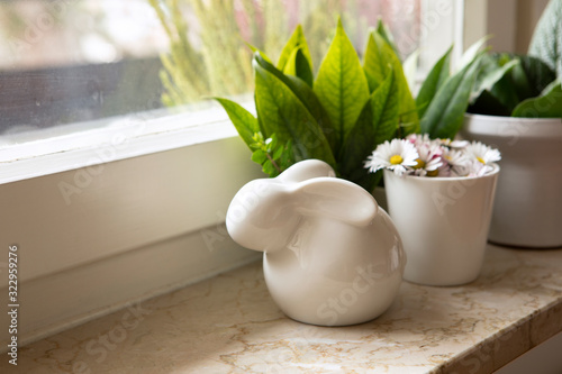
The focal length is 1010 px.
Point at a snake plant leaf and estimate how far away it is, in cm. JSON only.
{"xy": [342, 84], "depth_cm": 86.3}
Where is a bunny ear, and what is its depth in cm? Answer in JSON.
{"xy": [336, 200], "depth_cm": 75.8}
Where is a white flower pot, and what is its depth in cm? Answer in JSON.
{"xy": [442, 225], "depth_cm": 83.5}
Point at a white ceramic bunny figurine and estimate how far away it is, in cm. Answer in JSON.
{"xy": [320, 245], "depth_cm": 76.3}
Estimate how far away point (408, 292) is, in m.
0.847
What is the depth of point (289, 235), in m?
0.771
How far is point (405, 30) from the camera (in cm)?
109.3
